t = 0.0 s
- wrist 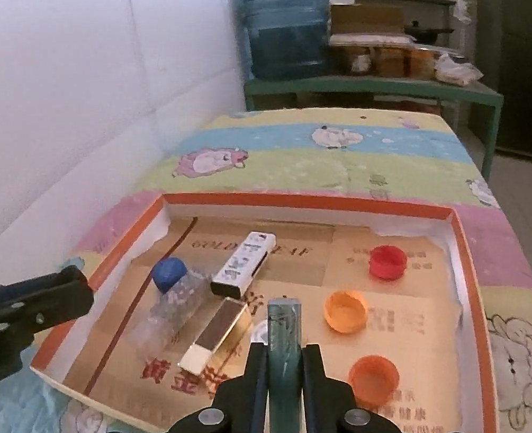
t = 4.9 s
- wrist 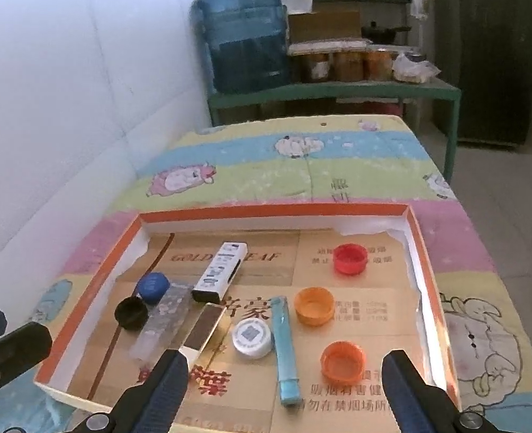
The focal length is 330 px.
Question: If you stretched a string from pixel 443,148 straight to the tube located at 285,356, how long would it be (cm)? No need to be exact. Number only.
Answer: 191

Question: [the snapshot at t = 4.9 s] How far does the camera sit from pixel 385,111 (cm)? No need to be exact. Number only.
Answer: 146

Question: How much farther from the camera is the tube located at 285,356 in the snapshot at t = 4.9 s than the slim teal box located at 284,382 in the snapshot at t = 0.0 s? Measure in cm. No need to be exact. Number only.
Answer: 9

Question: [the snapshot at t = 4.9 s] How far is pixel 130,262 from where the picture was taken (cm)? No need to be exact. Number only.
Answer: 33

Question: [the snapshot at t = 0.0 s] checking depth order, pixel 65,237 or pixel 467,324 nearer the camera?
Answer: pixel 467,324

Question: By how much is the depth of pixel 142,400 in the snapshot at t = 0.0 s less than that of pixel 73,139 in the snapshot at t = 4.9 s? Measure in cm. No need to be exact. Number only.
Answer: 24

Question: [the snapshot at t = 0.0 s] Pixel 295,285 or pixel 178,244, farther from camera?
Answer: pixel 178,244

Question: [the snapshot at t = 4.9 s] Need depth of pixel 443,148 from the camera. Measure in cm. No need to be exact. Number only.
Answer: 172

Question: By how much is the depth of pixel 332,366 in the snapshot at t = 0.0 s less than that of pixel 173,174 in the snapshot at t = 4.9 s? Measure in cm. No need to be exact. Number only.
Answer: 35

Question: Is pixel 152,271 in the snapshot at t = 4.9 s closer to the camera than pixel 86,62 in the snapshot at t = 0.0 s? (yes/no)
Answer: Yes

